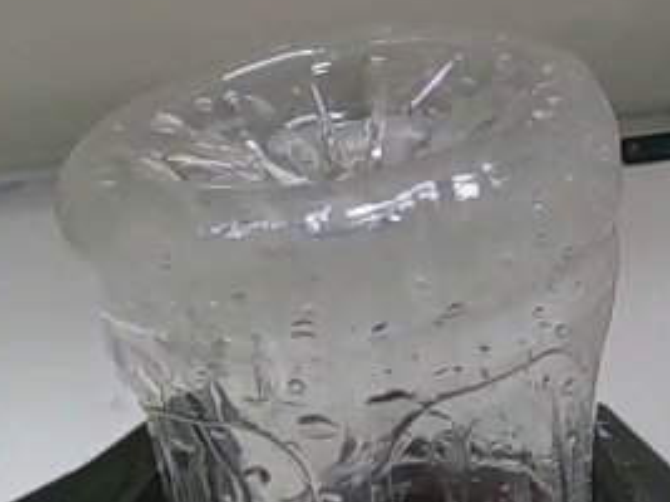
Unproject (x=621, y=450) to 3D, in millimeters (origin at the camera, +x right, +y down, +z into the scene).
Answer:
(34, 24, 113)

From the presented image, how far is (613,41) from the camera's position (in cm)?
86.3

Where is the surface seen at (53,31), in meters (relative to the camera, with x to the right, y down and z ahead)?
(-0.180, -0.141, 0.666)

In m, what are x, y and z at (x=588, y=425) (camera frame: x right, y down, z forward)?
(0.032, 0.022, 0.122)

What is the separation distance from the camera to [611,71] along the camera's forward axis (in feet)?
2.943

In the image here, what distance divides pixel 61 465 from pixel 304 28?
1.141 ft

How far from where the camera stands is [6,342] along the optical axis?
2.167ft

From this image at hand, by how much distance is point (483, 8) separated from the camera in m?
0.777

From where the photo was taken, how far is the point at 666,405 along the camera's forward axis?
727 millimetres

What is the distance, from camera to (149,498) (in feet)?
0.351

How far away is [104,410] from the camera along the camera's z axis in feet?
2.113

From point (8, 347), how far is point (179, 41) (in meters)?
0.238

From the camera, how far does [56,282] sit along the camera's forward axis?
0.694m

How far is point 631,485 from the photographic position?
101mm
